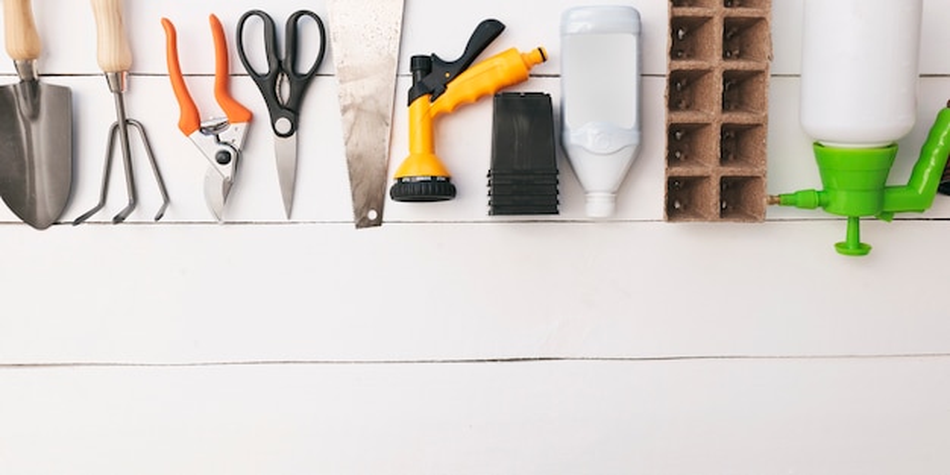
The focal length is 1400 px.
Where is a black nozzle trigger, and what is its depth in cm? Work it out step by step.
Location: (460, 64)
Opposite edges: (410, 100), (500, 22)
Size in pixels = sqrt((500 - 410)**2 + (100 - 22)**2) = 119 px
True size ~ 12.0 cm
Depth = focal length * true size / size in pixels = 1400 * 12.0 / 119 = 141.2 cm
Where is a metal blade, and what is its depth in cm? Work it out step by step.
Location: (287, 167)
Opposite edges: (286, 137), (287, 217)
Size in pixels = sqrt((287 - 286)**2 + (217 - 137)**2) = 80 px
True size ~ 8.2 cm
Depth = focal length * true size / size in pixels = 1400 * 8.2 / 80 = 143.5 cm
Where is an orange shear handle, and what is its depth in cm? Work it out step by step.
Location: (219, 81)
Opposite edges: (167, 18), (229, 122)
Size in pixels = sqrt((229 - 167)**2 + (122 - 18)**2) = 121 px
True size ~ 12.1 cm
Depth = focal length * true size / size in pixels = 1400 * 12.1 / 121 = 140.0 cm
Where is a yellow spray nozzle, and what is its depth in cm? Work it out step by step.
Location: (445, 99)
Opposite edges: (393, 199), (503, 25)
Size in pixels = sqrt((503 - 393)**2 + (199 - 25)**2) = 206 px
True size ~ 20.6 cm
Depth = focal length * true size / size in pixels = 1400 * 20.6 / 206 = 140.0 cm
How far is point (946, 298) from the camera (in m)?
1.465
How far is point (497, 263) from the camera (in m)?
1.447
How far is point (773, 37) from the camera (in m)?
1.434
